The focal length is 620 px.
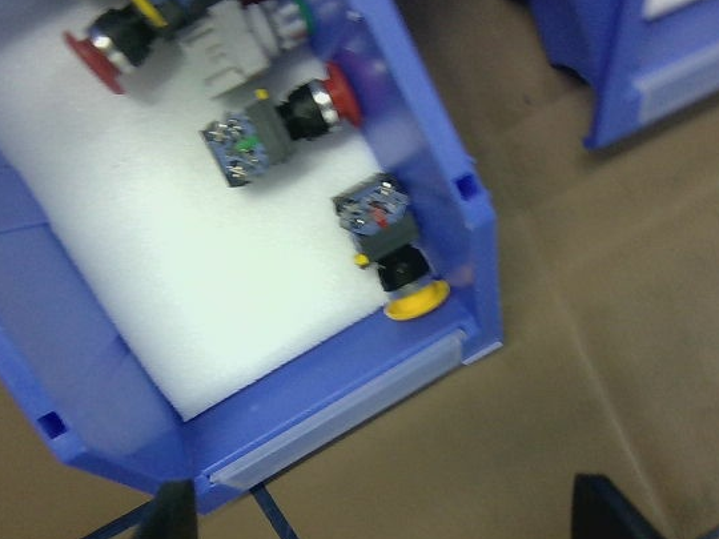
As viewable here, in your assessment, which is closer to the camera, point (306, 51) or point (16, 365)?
point (16, 365)

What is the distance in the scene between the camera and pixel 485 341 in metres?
0.353

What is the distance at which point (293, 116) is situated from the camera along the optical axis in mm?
311

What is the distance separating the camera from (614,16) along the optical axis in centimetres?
29.4

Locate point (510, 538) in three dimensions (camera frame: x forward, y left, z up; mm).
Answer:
(440, -107, -191)

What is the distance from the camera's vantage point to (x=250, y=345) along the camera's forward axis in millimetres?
361

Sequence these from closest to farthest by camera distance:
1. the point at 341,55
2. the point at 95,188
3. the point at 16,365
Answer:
the point at 16,365 < the point at 341,55 < the point at 95,188

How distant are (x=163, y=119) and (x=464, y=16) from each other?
0.192 m

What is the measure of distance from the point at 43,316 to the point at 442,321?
200 millimetres

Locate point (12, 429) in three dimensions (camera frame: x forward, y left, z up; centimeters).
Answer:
(36.7, 21.1, -9.7)

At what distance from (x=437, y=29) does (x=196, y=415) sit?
27.5cm

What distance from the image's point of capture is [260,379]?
14.51 inches

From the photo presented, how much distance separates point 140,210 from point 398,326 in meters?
0.158

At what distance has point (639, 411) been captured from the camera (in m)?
0.441

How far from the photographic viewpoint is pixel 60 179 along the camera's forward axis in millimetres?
327

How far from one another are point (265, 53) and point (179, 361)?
17.8 centimetres

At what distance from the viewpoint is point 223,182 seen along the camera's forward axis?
1.120ft

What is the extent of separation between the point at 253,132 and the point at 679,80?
22.7 centimetres

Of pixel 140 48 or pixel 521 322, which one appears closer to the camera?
pixel 140 48

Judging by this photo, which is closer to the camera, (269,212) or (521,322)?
(269,212)

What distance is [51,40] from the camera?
314mm

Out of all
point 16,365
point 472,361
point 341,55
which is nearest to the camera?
point 16,365

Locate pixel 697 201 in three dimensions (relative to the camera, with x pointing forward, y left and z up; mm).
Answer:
(423, -228, 46)
